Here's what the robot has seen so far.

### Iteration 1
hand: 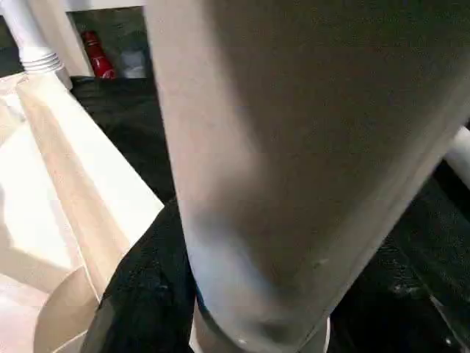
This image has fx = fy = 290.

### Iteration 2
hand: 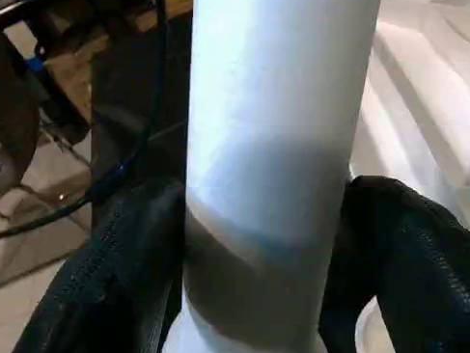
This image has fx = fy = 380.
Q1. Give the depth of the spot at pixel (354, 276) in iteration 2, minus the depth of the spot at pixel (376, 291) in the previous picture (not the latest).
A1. 7.3 in

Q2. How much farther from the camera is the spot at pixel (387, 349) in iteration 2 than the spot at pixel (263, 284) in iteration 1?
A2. 4.7 in

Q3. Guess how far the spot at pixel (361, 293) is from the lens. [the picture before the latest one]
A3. 2.7 in

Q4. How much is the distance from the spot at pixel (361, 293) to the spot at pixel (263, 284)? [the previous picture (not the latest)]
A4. 1.0 in

